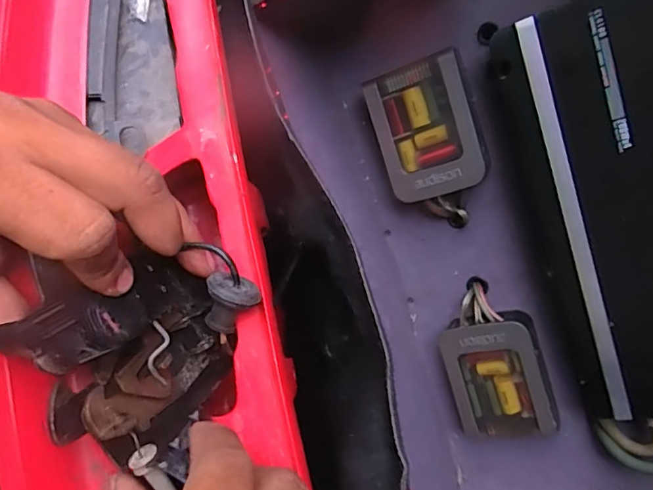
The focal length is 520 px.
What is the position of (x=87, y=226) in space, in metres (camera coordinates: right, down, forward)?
(-0.087, -0.007, 0.188)

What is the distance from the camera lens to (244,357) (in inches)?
10.41

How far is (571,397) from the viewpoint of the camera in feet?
1.728

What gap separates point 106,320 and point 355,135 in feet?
1.229

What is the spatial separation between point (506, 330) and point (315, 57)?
321mm

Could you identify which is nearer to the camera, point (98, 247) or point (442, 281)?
point (98, 247)

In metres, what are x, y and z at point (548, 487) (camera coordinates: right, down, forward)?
(0.233, 0.255, 0.545)

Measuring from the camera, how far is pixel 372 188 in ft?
1.812

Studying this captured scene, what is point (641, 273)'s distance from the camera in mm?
418

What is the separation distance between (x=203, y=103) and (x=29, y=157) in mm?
123

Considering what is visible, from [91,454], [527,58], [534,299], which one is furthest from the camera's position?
[534,299]

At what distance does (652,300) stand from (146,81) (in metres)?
0.413

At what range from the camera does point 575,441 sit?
1.735 feet

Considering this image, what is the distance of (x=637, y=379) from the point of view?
0.441 meters

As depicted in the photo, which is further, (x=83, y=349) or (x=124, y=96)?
(x=124, y=96)

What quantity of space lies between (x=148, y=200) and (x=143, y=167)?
13 mm

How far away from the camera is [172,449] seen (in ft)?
0.760

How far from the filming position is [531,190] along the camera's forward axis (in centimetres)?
48.3

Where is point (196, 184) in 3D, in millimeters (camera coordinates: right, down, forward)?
(-96, -44, 384)

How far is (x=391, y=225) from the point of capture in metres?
0.559

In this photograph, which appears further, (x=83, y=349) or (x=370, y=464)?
(x=370, y=464)

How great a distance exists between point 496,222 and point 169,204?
37.3 cm

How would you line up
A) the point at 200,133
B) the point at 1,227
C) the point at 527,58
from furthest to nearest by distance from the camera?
the point at 527,58 > the point at 200,133 > the point at 1,227
